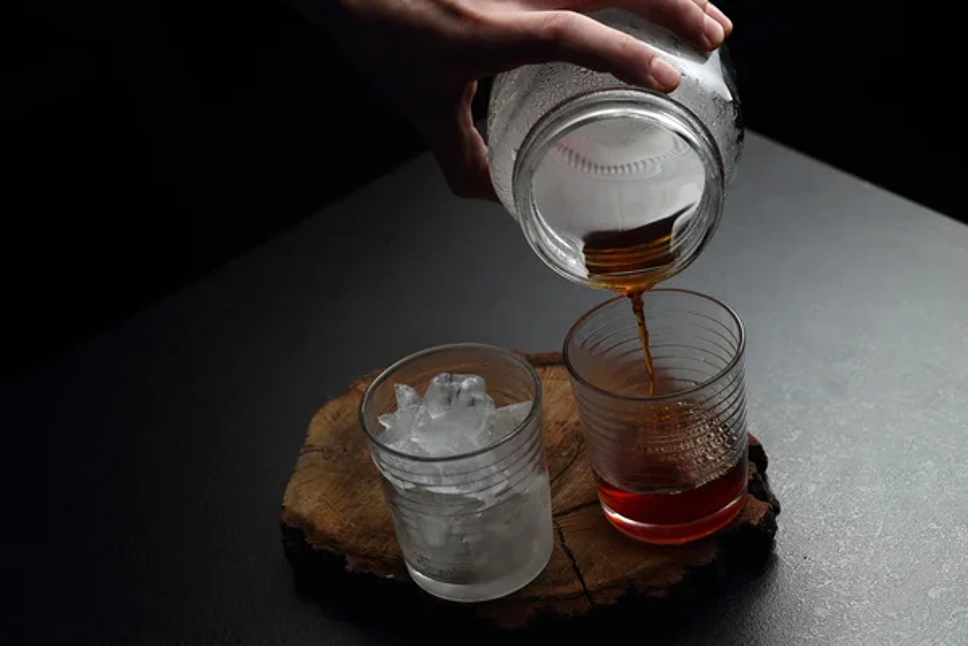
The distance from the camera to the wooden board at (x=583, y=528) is 82.2 cm.
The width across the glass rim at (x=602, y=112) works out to 7.9 cm.
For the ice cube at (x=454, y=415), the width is 3.2 cm.
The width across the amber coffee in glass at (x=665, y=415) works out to 6.9 cm.
